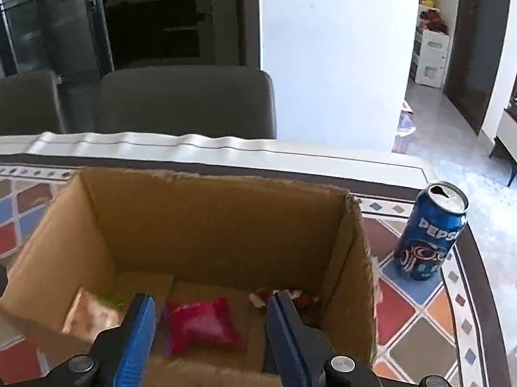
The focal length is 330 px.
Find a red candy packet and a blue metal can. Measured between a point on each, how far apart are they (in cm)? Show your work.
Red candy packet: pixel (204, 323), depth ≈ 29.0 cm
Blue metal can: pixel (437, 221), depth ≈ 27.3 cm
Gap in the image plane ≈ 24.8 cm
Depth gap = 29.0 - 27.3 = 1.7 cm
Distance = √(gap in the image plane² + depth gap²) = √(24.8² + 1.7²) = 24.9 cm
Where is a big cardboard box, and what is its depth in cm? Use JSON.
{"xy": [118, 233], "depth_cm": 31.9}
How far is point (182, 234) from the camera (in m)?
0.297
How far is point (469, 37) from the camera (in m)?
2.044
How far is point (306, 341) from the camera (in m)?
0.085
